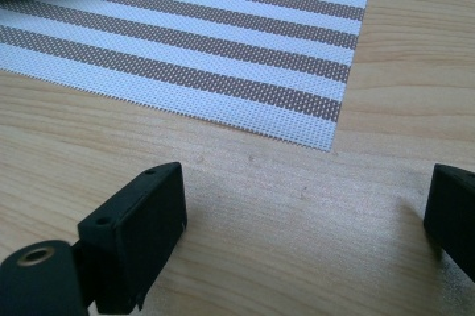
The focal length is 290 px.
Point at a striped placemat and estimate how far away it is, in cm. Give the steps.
Position in the image: (235, 62)
Endpoints: (24, 75), (347, 75)
Span in the image = 347 - 24 = 323 px
Real span ≈ 15.3 cm
Distance = focal length · real span / span in the image = 290 · 15.3 / 323 = 13.7 cm
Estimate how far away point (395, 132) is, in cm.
12.0
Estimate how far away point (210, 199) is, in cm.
10.7
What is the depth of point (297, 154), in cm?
11.5
